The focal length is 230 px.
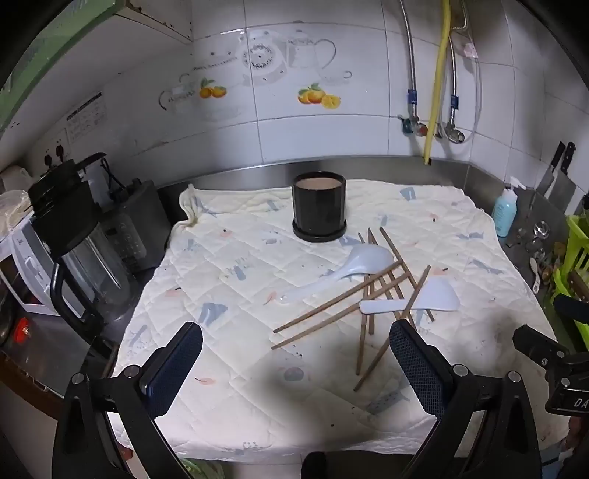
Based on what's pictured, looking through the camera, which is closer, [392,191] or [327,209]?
[327,209]

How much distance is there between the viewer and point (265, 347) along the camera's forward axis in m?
0.278

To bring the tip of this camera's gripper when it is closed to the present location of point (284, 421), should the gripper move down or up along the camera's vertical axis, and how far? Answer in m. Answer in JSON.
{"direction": "down", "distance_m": 0.148}

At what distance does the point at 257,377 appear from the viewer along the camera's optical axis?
245 millimetres

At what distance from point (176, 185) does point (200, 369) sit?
44.5 centimetres

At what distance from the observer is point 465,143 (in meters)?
0.498

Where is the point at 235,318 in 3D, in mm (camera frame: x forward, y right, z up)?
(316, -87, -92)

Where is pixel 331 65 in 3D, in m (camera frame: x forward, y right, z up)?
(0.378, 0.084, 0.436)

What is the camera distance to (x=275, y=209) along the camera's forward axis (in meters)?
0.552

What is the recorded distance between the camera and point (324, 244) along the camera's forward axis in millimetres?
434

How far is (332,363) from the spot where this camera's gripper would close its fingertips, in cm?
16.2

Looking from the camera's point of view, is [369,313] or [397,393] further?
[369,313]

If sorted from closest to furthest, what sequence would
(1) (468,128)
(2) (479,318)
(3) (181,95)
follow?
(2) (479,318) → (3) (181,95) → (1) (468,128)

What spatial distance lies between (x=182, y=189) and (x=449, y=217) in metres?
0.680

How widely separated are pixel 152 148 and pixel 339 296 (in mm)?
564

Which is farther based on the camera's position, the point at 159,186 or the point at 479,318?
the point at 159,186

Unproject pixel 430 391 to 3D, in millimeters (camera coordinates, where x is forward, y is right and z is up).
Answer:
(63, 51, -51)

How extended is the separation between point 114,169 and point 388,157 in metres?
0.758

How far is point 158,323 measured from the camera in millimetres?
311

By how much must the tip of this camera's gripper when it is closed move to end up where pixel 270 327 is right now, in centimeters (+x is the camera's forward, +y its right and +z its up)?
(17.1, -3.3, -6.3)

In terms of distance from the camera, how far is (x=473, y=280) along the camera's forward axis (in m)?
0.315

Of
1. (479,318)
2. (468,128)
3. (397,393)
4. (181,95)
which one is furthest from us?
(468,128)

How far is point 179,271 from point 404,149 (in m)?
0.629

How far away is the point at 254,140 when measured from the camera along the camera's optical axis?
487 millimetres

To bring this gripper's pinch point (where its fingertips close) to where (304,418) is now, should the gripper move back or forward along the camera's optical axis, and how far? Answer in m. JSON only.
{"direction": "forward", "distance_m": 0.073}

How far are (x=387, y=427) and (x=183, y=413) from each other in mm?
240

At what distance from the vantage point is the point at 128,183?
496 mm
